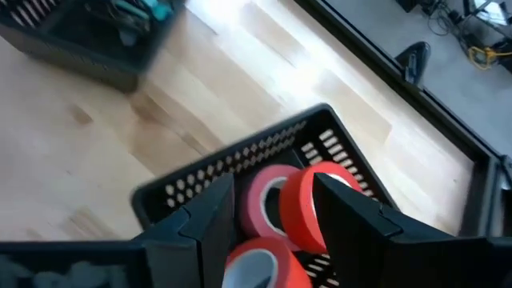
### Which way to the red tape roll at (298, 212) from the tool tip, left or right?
right

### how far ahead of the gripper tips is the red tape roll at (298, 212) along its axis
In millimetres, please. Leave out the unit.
45

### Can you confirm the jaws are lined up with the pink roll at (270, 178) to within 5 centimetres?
Yes

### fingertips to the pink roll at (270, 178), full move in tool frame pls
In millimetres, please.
right 1, down 37 and forward 77

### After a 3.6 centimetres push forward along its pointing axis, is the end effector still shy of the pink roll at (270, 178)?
Yes

